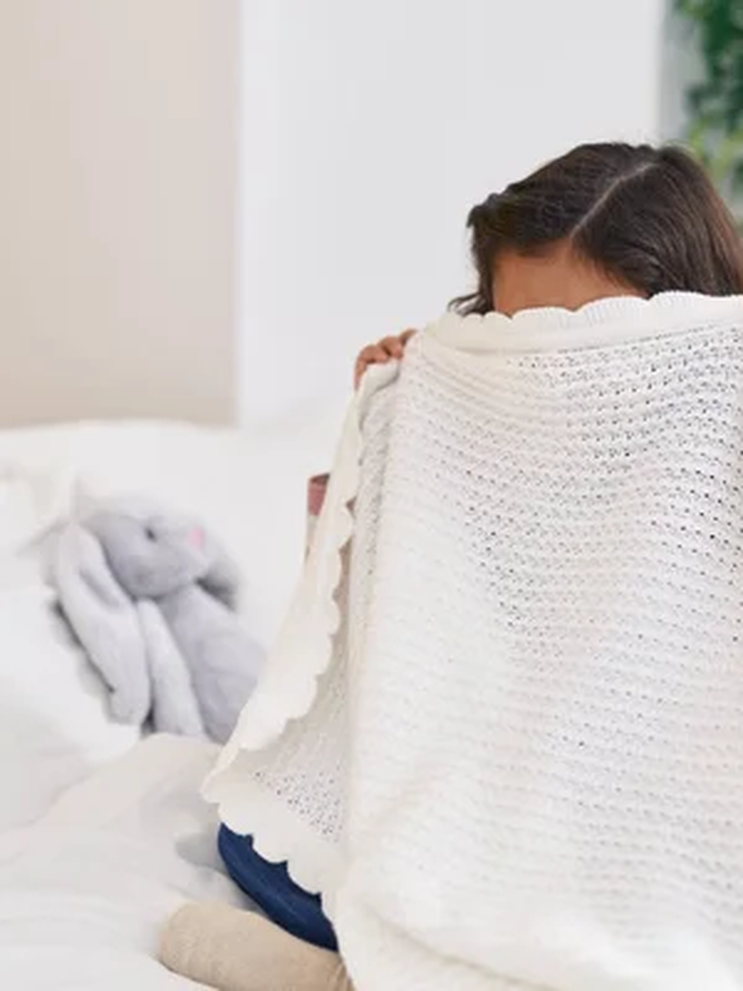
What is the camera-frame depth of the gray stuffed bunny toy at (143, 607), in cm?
153.1
